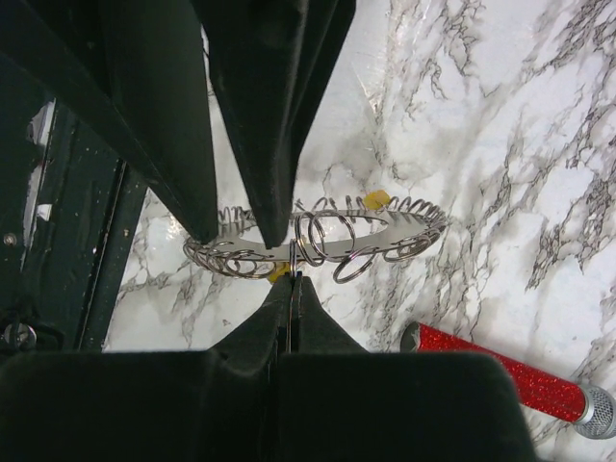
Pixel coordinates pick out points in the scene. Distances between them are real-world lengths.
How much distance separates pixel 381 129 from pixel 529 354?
0.930ft

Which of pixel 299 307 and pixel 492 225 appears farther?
pixel 492 225

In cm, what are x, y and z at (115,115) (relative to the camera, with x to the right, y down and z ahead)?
(-4.1, -2.5, 7.9)

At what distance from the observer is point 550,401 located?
36.4cm

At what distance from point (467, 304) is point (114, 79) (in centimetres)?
37.6

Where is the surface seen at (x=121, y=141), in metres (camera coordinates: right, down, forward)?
(-0.043, -0.021, 0.086)

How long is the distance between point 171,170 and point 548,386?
417 mm

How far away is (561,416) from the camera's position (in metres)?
0.37

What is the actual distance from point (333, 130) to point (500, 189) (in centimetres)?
16.4

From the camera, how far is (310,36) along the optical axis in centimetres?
9.0

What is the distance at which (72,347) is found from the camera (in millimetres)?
384

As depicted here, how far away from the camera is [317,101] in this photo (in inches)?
4.63

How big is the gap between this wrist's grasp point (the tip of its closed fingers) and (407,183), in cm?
22.7

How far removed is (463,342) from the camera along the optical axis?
14.47 inches

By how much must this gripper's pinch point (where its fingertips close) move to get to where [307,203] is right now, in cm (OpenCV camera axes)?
(0.3, -4.7, 19.8)

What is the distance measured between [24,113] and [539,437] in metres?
0.61

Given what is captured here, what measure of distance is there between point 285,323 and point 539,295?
0.37m

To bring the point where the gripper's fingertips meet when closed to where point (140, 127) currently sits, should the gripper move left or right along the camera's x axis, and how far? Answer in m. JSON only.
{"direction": "left", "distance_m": 0.032}

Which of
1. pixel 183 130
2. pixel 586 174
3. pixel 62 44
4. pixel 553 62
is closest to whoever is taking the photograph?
pixel 62 44

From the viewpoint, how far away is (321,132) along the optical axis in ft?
1.09

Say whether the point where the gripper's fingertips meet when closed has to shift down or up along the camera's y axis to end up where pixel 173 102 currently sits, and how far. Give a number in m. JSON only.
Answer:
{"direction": "up", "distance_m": 0.053}

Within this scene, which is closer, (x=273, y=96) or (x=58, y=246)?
(x=273, y=96)

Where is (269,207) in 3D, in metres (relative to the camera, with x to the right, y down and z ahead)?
(-0.011, -0.007, 0.105)

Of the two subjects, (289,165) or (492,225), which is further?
(492,225)

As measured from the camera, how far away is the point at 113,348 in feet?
1.25

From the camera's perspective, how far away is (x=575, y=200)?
35.2 centimetres

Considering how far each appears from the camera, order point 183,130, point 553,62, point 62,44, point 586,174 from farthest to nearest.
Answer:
point 586,174 → point 553,62 → point 183,130 → point 62,44
